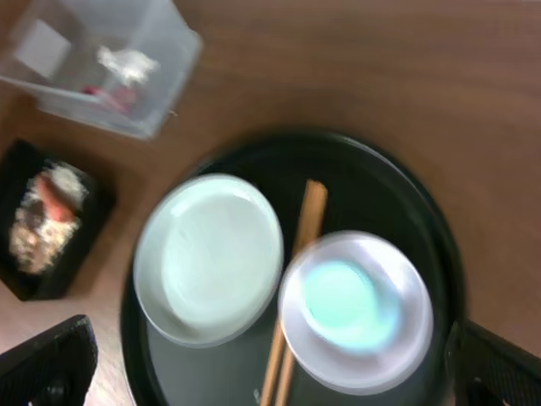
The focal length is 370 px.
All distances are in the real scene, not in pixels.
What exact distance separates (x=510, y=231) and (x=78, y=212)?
0.543 metres

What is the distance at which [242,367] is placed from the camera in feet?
1.194

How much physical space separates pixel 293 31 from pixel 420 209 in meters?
0.312

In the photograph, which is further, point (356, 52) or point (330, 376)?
point (356, 52)

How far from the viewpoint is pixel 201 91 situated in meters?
0.535

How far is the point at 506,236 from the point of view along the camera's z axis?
31.7 cm

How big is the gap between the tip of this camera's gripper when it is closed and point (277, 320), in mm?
284

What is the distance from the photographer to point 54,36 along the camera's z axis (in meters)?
0.688

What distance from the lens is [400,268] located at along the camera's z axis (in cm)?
29.9

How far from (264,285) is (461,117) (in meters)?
0.264

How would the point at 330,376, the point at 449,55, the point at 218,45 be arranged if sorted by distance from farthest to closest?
the point at 218,45 → the point at 449,55 → the point at 330,376

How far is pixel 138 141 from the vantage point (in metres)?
0.551

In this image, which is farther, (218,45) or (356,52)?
(218,45)

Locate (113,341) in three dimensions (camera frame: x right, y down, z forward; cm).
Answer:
(-19.1, 16.8, 44.1)

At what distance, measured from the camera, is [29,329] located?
0.503 m

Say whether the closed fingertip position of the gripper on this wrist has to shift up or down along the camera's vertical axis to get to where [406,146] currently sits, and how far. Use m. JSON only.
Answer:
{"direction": "up", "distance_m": 0.094}

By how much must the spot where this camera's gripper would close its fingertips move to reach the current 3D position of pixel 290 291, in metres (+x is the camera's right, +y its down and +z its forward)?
(0.019, 0.044, 0.228)

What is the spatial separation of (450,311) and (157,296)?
1.009ft

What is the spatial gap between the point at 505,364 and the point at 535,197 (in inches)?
12.16

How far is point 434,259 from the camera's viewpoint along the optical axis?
326 millimetres

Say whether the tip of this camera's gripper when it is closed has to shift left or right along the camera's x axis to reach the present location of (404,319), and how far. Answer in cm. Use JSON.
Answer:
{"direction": "right", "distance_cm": 10.8}

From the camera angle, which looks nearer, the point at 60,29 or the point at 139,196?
the point at 139,196

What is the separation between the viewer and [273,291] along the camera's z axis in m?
0.366

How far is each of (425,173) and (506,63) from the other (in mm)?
141

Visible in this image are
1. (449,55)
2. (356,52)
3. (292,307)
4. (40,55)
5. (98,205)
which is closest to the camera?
(292,307)

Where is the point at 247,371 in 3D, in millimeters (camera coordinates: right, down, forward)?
(-23, 167, 360)

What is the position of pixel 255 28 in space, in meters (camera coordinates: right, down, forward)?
(-0.022, -0.257, 0.537)
